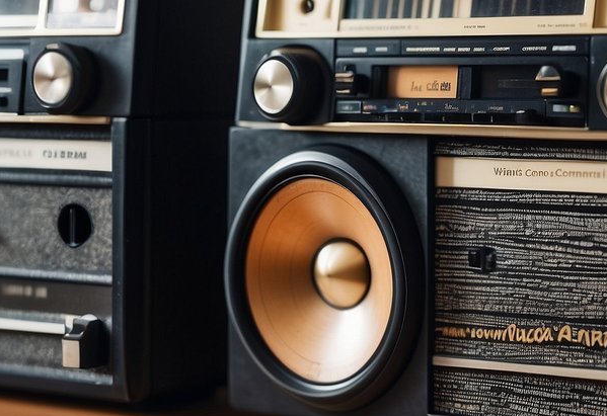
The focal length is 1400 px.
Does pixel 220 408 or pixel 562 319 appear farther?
pixel 220 408

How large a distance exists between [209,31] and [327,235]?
20 centimetres

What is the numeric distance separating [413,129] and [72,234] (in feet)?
0.93

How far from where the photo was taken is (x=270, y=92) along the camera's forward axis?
3.11 ft

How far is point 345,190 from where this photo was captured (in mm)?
939

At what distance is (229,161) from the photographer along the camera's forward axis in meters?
1.00

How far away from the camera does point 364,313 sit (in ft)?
3.12

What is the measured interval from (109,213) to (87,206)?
2 centimetres

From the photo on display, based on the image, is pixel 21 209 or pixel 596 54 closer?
pixel 596 54

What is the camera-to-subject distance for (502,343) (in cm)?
90

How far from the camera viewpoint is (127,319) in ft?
3.31

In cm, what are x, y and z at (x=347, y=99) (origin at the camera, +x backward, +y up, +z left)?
(-94, 7, -3)

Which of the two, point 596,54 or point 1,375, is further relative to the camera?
point 1,375

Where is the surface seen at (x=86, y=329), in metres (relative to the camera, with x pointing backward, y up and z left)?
(-1.01, -0.09, 0.16)

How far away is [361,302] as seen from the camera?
95cm

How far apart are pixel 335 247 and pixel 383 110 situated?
0.33 feet

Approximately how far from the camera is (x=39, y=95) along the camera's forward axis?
101cm

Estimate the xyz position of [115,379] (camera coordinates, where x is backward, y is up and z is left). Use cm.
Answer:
(-102, -12, 14)

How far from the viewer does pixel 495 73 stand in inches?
35.0

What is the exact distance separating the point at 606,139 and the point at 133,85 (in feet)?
1.12

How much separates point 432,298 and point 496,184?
87 mm
